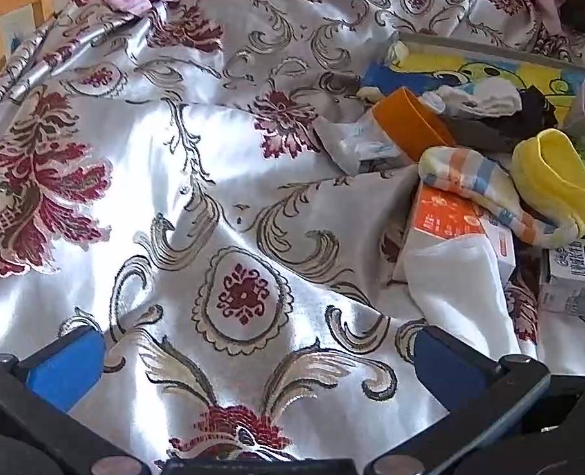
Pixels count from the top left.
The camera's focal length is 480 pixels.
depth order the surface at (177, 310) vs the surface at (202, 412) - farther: the surface at (177, 310)
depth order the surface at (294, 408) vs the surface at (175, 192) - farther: the surface at (175, 192)
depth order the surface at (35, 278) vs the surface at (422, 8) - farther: the surface at (422, 8)
